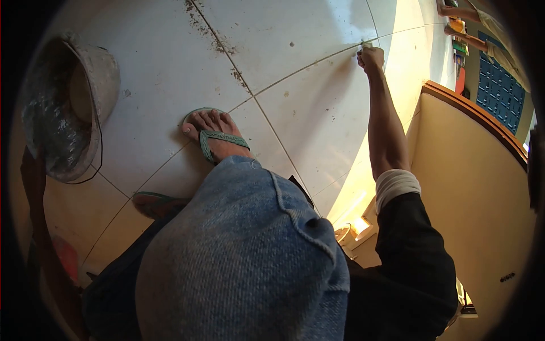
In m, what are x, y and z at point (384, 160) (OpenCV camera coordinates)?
(0.210, -0.017, 0.292)

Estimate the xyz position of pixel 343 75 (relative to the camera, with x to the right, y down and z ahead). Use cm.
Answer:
(21.3, -29.2, 46.2)

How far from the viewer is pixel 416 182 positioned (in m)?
0.22

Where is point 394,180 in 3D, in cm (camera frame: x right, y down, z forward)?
(19.2, 1.8, 23.6)

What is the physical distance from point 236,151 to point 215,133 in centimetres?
7.0

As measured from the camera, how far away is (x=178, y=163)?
427 mm

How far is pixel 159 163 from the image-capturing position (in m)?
0.41

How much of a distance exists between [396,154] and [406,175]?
0.06 metres

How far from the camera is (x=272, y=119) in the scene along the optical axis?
0.47m

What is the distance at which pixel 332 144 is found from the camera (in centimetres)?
60.9

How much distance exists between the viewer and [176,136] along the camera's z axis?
0.39 m

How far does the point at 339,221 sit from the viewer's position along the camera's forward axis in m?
1.00

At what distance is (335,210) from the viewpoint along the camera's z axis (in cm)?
90.3

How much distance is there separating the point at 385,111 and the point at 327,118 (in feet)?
0.80

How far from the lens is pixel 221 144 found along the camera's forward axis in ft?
1.29
